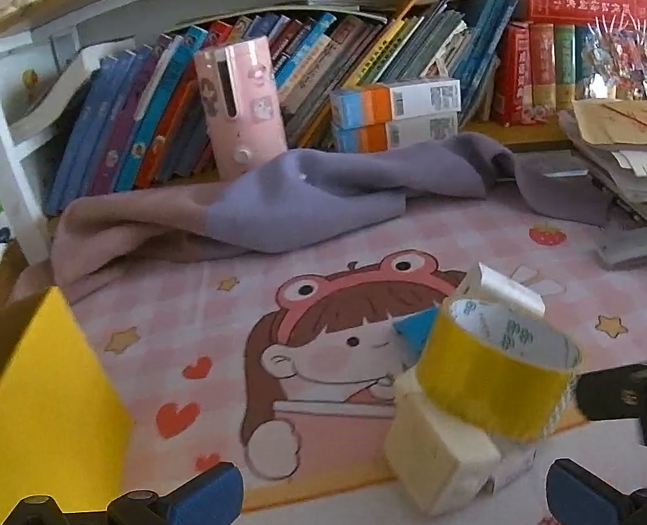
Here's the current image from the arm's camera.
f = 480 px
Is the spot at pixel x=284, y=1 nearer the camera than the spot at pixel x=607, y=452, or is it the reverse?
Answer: spot at pixel x=607, y=452
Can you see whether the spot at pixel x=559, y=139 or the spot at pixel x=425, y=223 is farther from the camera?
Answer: spot at pixel x=559, y=139
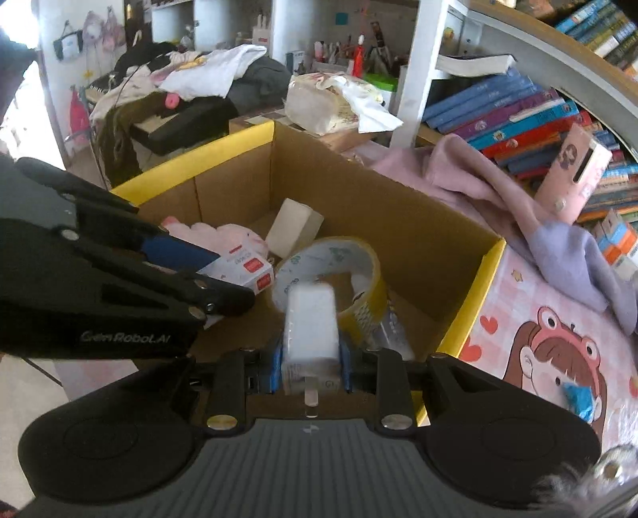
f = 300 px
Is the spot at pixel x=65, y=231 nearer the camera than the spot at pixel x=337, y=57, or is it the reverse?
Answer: spot at pixel x=65, y=231
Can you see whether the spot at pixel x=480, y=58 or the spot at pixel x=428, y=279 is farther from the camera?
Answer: spot at pixel x=480, y=58
